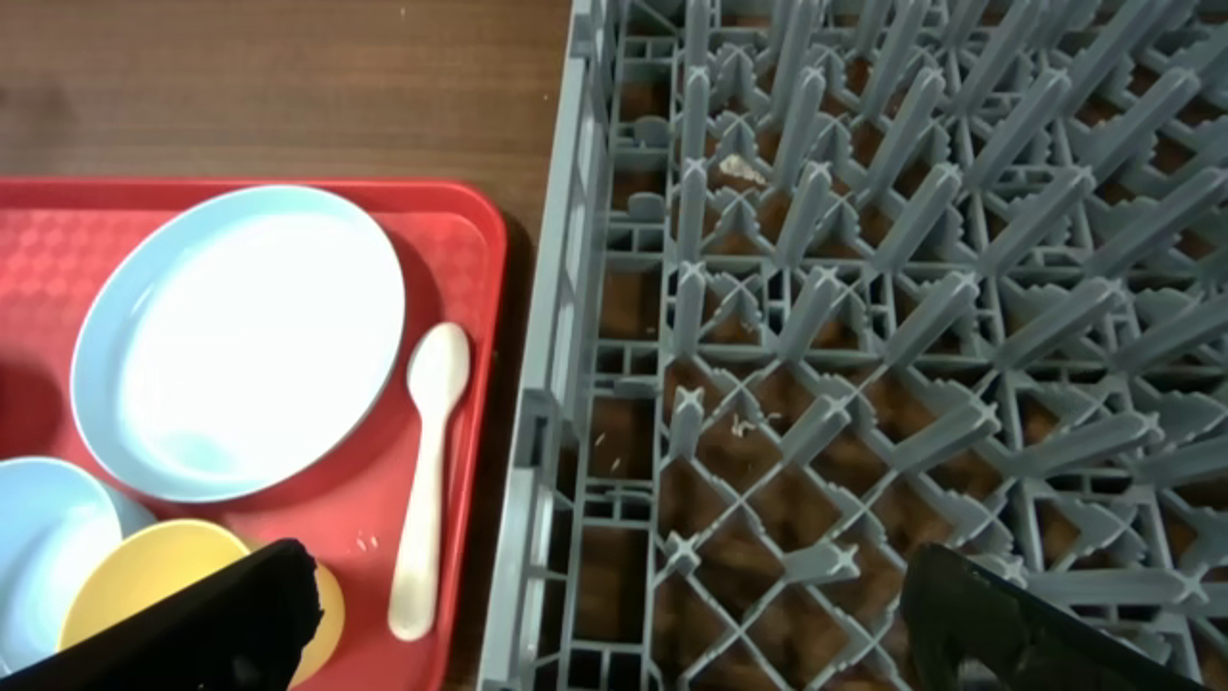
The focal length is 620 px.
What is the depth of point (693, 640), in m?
0.275
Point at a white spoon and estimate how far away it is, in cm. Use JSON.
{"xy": [436, 377], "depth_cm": 32.6}
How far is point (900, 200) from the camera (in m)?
0.340
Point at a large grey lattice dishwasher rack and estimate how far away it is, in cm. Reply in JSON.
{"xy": [826, 144], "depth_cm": 35.0}
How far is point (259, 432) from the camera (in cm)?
32.8
